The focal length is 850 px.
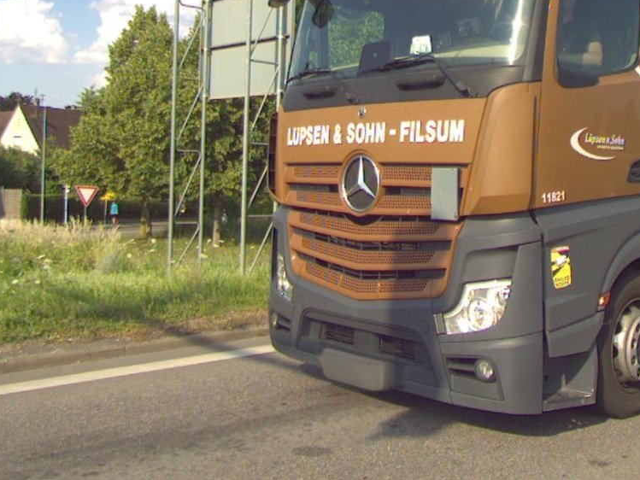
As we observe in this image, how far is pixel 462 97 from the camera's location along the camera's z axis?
484 centimetres

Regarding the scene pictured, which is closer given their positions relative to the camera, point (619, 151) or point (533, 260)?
point (533, 260)

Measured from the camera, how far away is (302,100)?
5935mm

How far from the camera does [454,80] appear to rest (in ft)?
15.9

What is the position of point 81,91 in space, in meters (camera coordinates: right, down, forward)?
(-10.96, -6.57, 38.72)

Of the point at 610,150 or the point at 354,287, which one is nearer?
the point at 610,150

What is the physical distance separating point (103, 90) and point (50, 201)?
21411 millimetres

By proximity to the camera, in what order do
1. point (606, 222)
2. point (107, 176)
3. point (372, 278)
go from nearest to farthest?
point (606, 222), point (372, 278), point (107, 176)

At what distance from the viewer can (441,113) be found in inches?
194

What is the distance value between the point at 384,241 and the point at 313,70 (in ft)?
4.42

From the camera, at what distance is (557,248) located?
4825 millimetres

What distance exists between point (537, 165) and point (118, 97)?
30.5 m

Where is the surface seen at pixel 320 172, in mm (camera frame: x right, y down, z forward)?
(9, -443, 5742)

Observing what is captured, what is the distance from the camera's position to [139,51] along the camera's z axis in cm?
3420

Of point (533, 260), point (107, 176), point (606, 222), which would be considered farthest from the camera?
point (107, 176)

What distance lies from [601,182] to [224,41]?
7875 millimetres

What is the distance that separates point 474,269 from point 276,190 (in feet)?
6.39

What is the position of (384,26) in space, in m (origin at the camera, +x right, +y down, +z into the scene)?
(0.55, -1.76, 7.14)

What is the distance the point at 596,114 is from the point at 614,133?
196mm

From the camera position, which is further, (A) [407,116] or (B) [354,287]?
(B) [354,287]

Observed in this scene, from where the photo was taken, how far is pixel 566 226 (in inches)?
191

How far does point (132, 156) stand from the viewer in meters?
29.1

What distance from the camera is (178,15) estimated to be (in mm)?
11796
